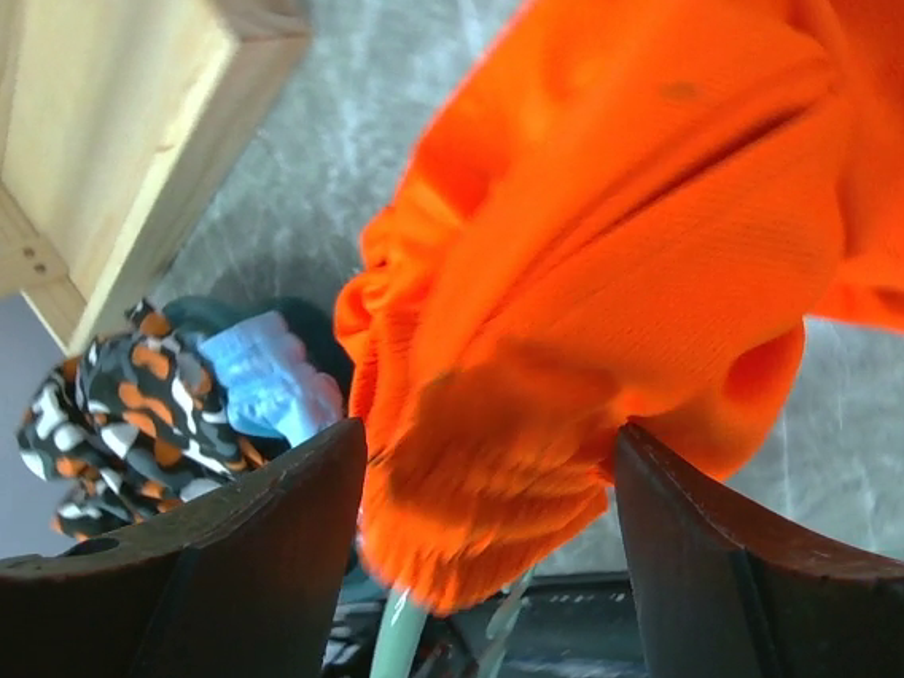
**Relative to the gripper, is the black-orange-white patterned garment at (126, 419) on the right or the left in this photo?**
Left.

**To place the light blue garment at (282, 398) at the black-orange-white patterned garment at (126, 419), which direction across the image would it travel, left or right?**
Left.

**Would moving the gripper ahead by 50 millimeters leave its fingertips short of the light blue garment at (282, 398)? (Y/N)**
Y.

